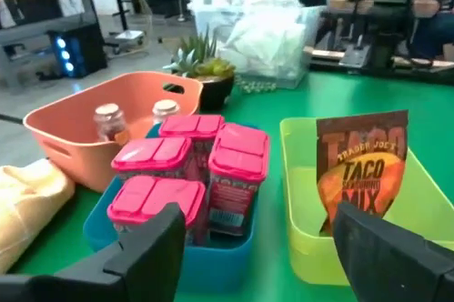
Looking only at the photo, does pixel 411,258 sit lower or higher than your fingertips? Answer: Lower.
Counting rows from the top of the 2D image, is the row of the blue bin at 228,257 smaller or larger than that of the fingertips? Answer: Larger.
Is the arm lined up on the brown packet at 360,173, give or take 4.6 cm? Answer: Nope.
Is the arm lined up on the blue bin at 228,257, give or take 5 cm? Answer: Nope.
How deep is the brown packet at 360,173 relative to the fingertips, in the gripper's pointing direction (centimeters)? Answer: ~13.8 cm.
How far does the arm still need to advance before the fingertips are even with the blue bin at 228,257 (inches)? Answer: ~3.2 in.
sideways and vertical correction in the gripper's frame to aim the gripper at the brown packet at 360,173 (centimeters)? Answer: Right by 10.0 cm / down by 3.6 cm.
